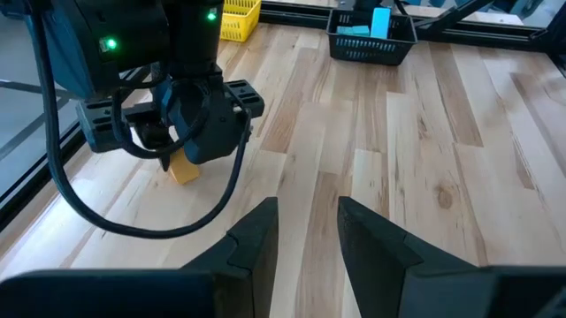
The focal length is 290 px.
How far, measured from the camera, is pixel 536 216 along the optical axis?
320 mm

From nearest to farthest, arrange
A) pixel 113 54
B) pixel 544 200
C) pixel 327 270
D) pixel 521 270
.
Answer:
pixel 521 270 < pixel 113 54 < pixel 327 270 < pixel 544 200

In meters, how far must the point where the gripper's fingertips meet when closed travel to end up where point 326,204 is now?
0.224

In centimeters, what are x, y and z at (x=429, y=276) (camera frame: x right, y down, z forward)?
(2.6, 2.1, 5.1)

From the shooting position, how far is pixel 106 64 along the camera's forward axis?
0.169 m

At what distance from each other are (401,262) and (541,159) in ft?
1.475

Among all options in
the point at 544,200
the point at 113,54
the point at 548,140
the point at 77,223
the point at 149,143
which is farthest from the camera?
the point at 548,140

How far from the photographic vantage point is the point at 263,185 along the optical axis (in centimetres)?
34.5

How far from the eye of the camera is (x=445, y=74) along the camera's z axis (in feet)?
1.667

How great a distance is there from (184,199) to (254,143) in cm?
11.7

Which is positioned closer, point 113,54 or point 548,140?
point 113,54

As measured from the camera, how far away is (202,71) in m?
0.227

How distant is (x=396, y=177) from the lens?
1.165ft

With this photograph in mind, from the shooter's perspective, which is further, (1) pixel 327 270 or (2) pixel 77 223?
(2) pixel 77 223

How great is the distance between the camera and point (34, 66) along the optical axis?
6.763ft

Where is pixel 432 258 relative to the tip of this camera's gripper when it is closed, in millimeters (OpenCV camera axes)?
(22, 2, -48)

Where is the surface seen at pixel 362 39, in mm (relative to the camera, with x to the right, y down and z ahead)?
(133, -211, 491)

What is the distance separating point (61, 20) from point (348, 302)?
0.962 ft

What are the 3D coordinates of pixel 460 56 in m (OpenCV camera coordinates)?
(0.340, -0.205, 0.550)

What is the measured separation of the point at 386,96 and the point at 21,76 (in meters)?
2.559

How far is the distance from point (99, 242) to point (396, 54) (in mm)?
516

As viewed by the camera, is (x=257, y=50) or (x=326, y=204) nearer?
(x=326, y=204)

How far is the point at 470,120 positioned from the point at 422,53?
197 mm

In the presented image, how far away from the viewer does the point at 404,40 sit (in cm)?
52.2

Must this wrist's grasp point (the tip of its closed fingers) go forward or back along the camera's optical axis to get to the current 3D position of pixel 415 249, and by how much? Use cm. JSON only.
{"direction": "back", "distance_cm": 4.4}

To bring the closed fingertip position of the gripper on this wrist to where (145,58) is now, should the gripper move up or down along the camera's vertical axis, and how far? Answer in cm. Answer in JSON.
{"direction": "up", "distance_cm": 8.6}

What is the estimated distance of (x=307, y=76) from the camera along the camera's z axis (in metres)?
0.497
